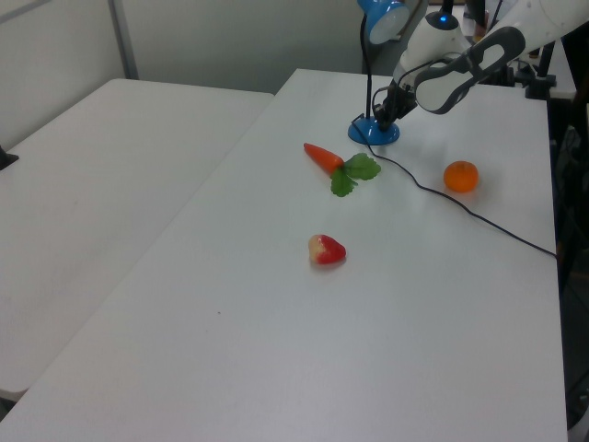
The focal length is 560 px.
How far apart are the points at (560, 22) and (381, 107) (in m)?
0.47
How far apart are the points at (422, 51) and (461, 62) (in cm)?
13.8
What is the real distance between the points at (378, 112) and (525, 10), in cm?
44.2
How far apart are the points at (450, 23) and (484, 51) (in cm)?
15.5
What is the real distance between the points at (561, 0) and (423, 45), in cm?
30.1
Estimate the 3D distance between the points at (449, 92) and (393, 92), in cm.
22.4
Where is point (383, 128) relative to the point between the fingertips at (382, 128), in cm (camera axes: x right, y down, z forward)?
0.0, 0.3, -1.8
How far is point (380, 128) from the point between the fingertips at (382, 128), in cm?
2.0
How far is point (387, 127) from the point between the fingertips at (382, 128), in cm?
2.1
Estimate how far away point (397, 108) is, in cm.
136.9
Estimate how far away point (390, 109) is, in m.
1.38
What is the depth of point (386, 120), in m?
1.42
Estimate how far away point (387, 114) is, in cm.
140.5
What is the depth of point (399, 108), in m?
1.39
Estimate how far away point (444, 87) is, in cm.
111.9
